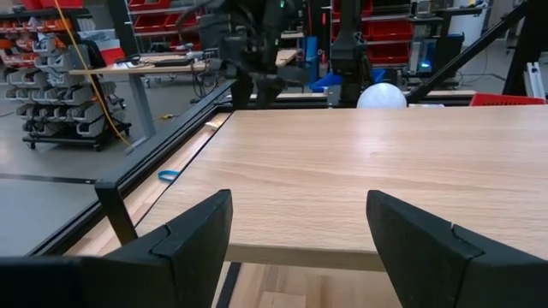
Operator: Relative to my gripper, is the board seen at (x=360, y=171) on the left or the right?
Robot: right
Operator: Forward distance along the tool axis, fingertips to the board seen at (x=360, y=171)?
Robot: 7.8 centimetres
